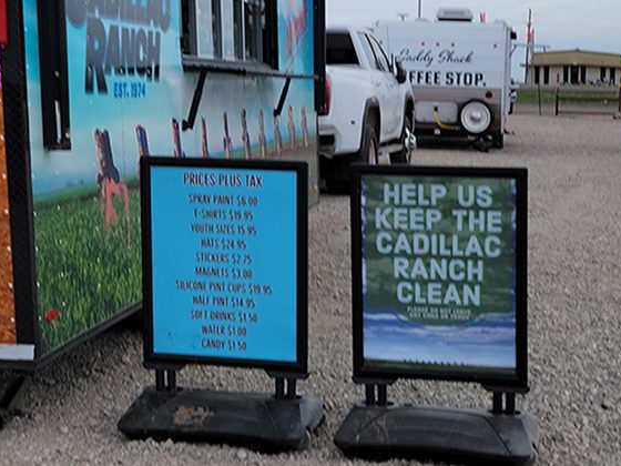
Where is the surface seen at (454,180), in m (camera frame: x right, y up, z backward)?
(0.60, 0.22, -4.39)

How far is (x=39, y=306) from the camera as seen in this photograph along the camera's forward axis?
14.0 ft

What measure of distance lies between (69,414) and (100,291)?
24.5 inches

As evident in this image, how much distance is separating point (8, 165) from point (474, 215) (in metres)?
1.89

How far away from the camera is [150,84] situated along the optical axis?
5.18 meters

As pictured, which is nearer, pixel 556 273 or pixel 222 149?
pixel 222 149

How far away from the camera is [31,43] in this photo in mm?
4157

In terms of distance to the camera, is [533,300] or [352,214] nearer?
[352,214]

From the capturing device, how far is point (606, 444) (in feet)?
15.1

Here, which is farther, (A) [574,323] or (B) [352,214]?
(A) [574,323]

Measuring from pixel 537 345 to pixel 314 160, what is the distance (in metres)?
3.22

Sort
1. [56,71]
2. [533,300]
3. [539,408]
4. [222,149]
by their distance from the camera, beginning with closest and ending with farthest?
1. [56,71]
2. [539,408]
3. [222,149]
4. [533,300]

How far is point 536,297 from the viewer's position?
7.66 m

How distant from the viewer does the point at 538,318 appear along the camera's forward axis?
700cm

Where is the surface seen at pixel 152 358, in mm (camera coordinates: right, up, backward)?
(-697, -555, -4671)

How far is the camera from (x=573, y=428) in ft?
15.7

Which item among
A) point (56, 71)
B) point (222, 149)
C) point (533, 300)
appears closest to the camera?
point (56, 71)

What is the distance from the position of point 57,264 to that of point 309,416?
126 centimetres

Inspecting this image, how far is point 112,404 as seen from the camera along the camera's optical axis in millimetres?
5121

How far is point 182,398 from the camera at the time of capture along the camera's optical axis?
4666mm

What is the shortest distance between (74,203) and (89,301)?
0.46 m

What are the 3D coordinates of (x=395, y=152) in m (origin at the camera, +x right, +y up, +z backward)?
(1.21, 1.15, -15.10)

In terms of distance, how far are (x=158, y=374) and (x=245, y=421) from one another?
487mm
